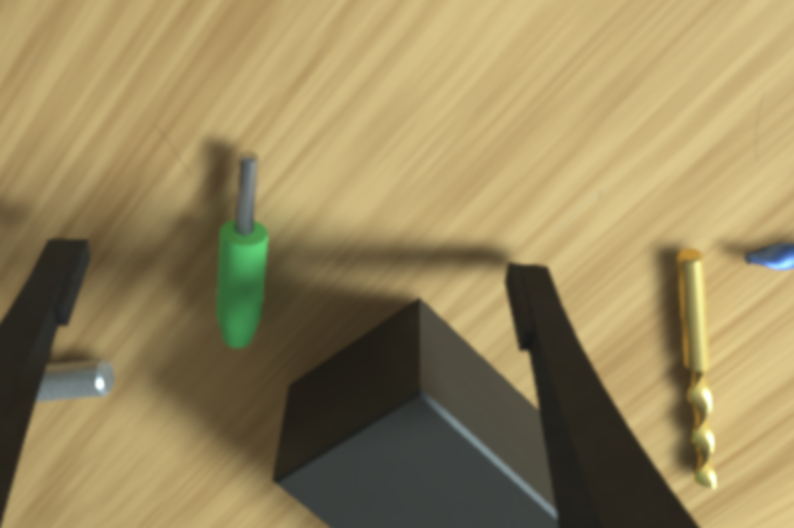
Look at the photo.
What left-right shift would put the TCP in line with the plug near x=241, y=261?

1.1 centimetres left

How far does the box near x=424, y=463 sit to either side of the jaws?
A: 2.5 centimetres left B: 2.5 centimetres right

B

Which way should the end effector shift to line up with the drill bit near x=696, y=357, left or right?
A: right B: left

A

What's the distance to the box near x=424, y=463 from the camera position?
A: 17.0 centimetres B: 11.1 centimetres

A

